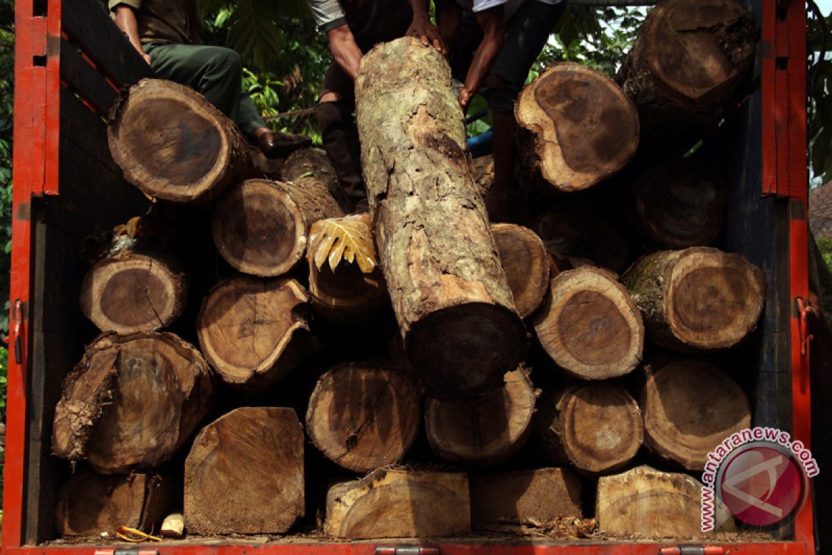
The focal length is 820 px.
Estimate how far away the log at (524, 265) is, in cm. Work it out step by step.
Edge pixels: (497, 223), (528, 317)
True size ≈ 37.7 cm
Size in the image = sqrt((528 - 497)^2 + (317 - 223)^2) = 99 px
Distance from the camera = focal length * true size / size in the image = 820 * 37.7 / 99 = 312.3 cm
